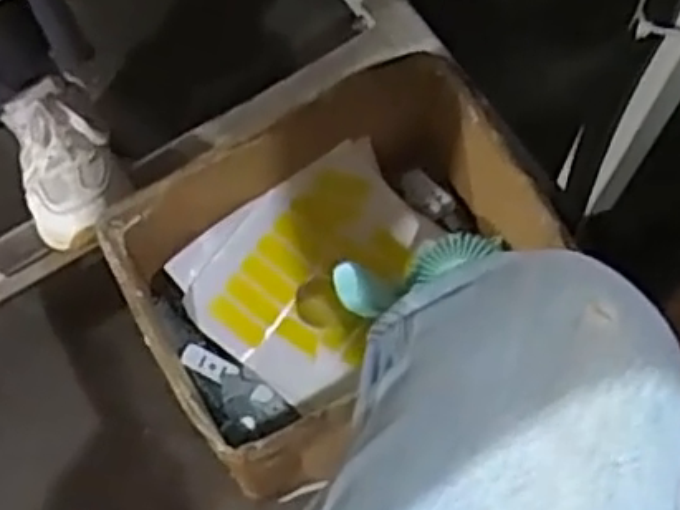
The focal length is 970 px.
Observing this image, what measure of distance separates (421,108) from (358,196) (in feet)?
0.327

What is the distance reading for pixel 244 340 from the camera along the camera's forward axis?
2.918 ft

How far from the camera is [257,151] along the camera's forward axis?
31.91 inches

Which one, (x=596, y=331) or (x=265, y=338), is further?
(x=265, y=338)

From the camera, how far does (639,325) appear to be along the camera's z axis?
35.8 cm

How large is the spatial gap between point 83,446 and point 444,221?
0.407m

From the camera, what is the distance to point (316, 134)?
82.9 centimetres

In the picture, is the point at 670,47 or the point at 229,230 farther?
the point at 229,230

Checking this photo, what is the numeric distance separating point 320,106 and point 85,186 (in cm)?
21.4

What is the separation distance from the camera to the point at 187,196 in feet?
2.668

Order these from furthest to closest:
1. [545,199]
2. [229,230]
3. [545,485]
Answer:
[229,230] > [545,199] > [545,485]

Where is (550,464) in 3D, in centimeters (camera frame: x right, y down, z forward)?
(7.0, 6.9, 32.1)

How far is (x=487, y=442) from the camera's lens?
12.90 inches

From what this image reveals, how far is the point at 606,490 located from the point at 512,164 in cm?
50.4

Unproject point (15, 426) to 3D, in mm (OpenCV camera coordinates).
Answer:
(-310, 164, 923)

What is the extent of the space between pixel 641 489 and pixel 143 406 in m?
0.656

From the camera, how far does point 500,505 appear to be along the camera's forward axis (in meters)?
0.317

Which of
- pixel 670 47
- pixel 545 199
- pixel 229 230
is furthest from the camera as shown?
pixel 229 230

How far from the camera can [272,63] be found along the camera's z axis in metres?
1.046

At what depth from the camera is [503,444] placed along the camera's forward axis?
32.6 cm

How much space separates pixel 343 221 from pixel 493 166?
0.164m

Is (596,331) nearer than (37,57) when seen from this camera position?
Yes

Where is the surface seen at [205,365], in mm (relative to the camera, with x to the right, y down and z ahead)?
(-123, 101, 889)
